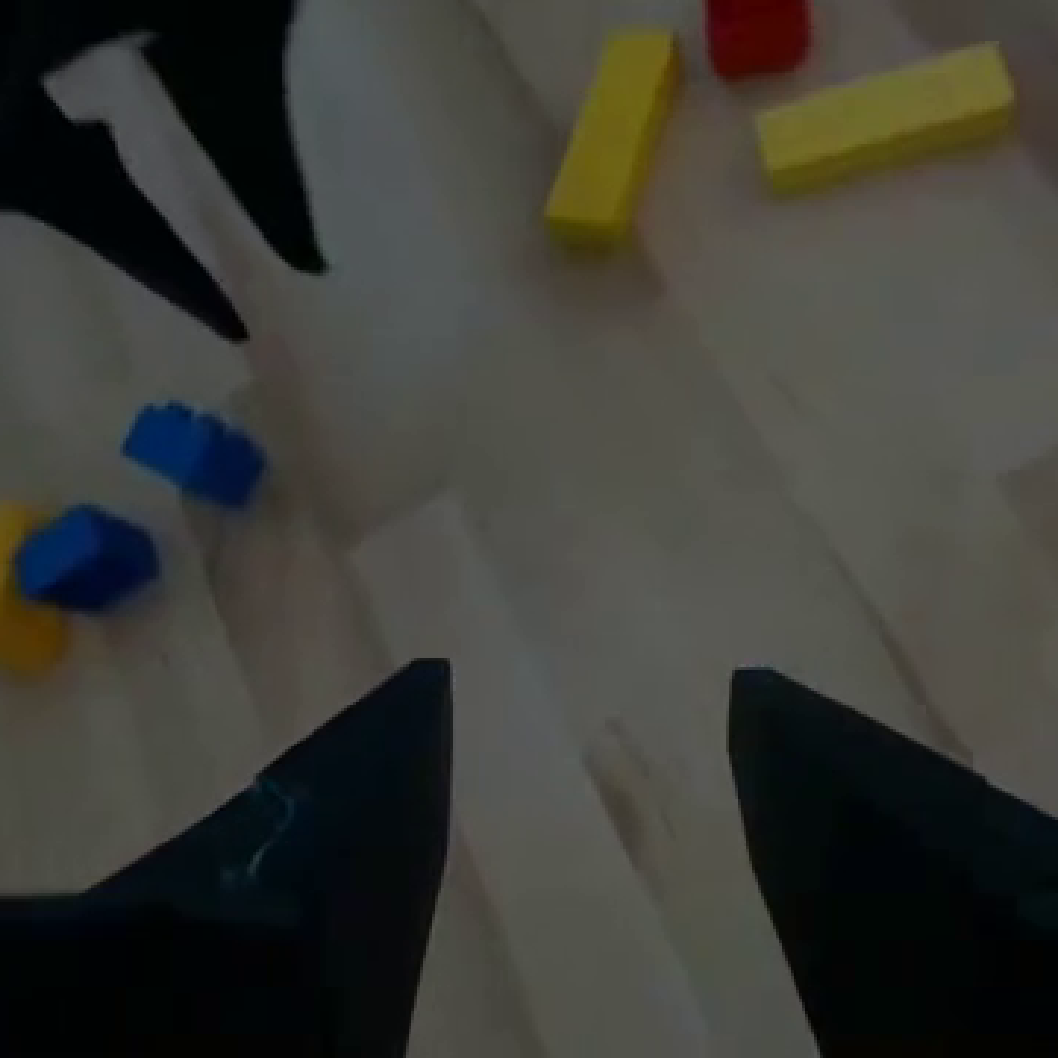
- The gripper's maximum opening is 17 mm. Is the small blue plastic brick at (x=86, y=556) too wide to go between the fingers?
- yes
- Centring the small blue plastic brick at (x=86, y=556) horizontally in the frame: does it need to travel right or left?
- right
